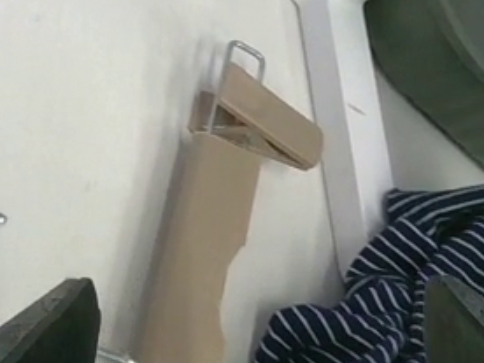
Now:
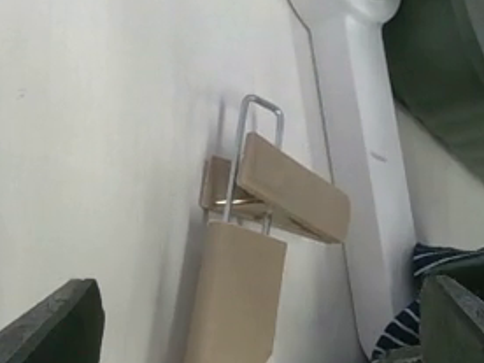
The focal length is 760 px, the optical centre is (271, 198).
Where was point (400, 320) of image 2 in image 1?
[374, 246]
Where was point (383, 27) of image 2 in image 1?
[364, 4]
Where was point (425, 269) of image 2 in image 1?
[396, 205]
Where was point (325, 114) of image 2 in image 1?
[310, 75]
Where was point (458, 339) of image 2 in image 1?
on the gripper
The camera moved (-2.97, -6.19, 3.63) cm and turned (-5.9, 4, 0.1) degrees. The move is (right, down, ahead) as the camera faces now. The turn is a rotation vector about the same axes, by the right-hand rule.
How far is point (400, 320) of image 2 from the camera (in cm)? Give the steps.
In image 1: (374, 246)
Lens distortion: small
Corrected for the turn = (374, 246) rotated by (5.9, -4, -0.1) degrees = (320, 167)
Disparity in y = 167 - 320 = -153 px
Pixels from centre = 167 - 198 = -31 px
Depth = (focal length * move down - pixels from centre * move ahead) / disparity = (760 * (-6.19) - (-31) * 3.63) / (-153) = (-4704.4 - (-112.53)) / (-153) = -4591.87 / (-153) = 30.0 cm
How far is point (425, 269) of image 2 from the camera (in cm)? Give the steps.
In image 1: (396, 205)
Lens distortion: small
Corrected for the turn = (396, 205) rotated by (5.9, -4, -0.1) degrees = (342, 127)
Disparity in y = 127 - 269 = -142 px
Pixels from centre = 127 - 198 = -71 px
Depth = (focal length * move down - pixels from centre * move ahead) / disparity = (760 * (-6.19) - (-71) * 3.63) / (-142) = (-4704.4 - (-257.73)) / (-142) = -4446.67 / (-142) = 31.3 cm
